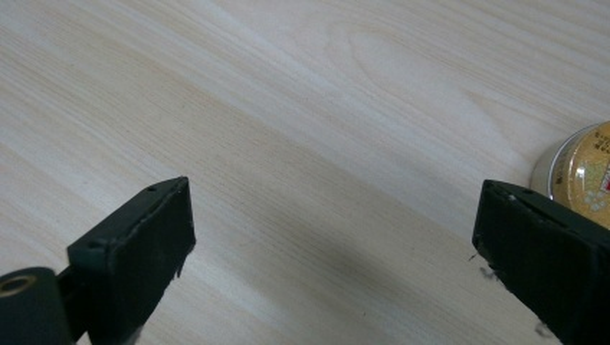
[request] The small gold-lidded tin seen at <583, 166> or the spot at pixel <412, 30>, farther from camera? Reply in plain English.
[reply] In this photo, of the small gold-lidded tin seen at <583, 166> and the spot at pixel <412, 30>, the more distant one is the spot at pixel <412, 30>.
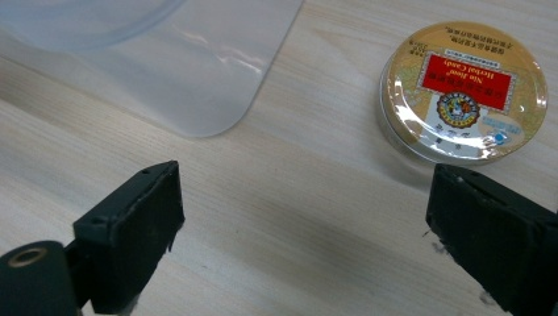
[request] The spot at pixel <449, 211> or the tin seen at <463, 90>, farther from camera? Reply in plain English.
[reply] In this photo, of the spot at pixel <449, 211> and the tin seen at <463, 90>, the more distant one is the tin seen at <463, 90>.
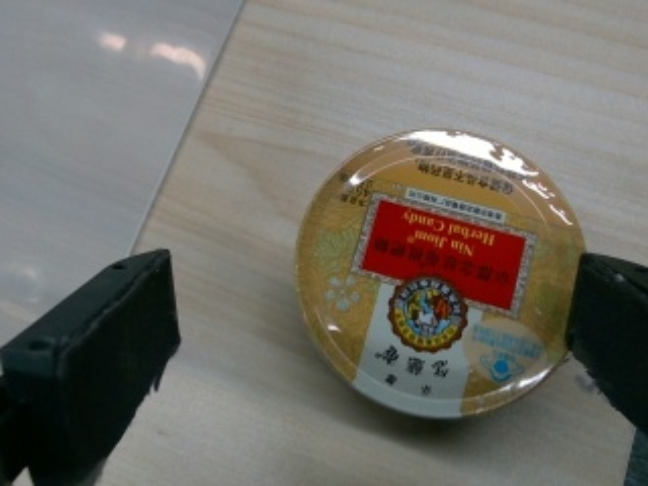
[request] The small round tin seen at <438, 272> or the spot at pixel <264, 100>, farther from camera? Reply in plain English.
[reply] In this photo, of the small round tin seen at <438, 272> and the spot at pixel <264, 100>, the more distant one is the spot at pixel <264, 100>.
